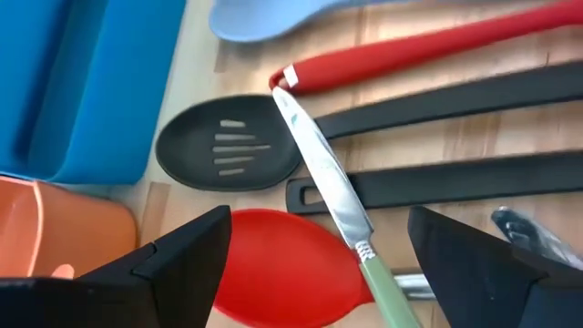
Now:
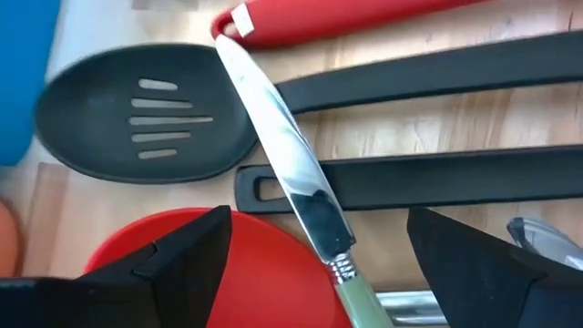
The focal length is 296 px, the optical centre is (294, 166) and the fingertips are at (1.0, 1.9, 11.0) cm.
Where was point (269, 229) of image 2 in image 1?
[310, 225]
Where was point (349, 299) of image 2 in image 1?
[370, 274]
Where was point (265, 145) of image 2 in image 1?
[307, 163]
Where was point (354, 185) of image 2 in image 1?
[375, 189]
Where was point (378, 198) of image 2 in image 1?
[393, 196]
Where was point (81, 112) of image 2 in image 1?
[183, 144]
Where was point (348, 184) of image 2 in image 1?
[370, 189]
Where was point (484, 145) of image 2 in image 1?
[478, 155]
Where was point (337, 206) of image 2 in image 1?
[360, 206]
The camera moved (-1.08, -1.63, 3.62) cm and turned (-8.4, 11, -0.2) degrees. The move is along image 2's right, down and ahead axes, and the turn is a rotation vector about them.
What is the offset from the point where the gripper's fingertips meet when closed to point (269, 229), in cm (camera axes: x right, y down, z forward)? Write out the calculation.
In image 1: (310, 225)
Lens distortion: small
With the camera's turn undone = (310, 225) rotated by (8.4, -11, 0.2) degrees = (253, 181)
Parallax in y = 181 - 229 = -48 px
Pixels from centre = 181 - 166 = 15 px
Depth = (focal length × move down - pixels from centre × move ahead) / parallax = (296 × (-1.63) - 15 × 3.62) / (-48) = (-482.48 - 54.3) / (-48) = -536.78 / (-48) = 11.2 cm
Right of the camera = (x - centre x) × depth / focal length = (269 - 294) × 11.2 / 296 = -0.9 cm
Down from the camera = (y - centre y) × depth / focal length = (229 - 166) × 11.2 / 296 = 2.4 cm
From the fingertips = (right, down, depth) - fingertips = (-0.9, 2.4, 11.2) - (1.0, 1.9, 11.0) = (-1.9, 0.5, 0.2) cm
If I closed now, would that point be between the fingertips? yes
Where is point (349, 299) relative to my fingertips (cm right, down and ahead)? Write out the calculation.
In image 1: (370, 274)
Lens distortion: small
With the camera's turn undone = (370, 274) rotated by (8.4, -11, 0.2) degrees = (309, 225)
Parallax in y = 225 - 299 = -74 px
Pixels from centre = 225 - 166 = 59 px
Depth = (focal length × move down - pixels from centre × move ahead) / parallax = (296 × (-1.63) - 59 × 3.62) / (-74) = (-482.48 - 213.58) / (-74) = -696.06 / (-74) = 9.4 cm
Right of the camera = (x - centre x) × depth / focal length = (349 - 294) × 9.4 / 296 = 1.7 cm
Down from the camera = (y - centre y) × depth / focal length = (299 - 166) × 9.4 / 296 = 4.2 cm
From the fingertips = (right, down, depth) - fingertips = (1.7, 4.2, 9.4) - (1.0, 1.9, 11.0) = (0.7, 2.3, -1.6) cm
If I closed now, would that point be between the fingertips? maybe
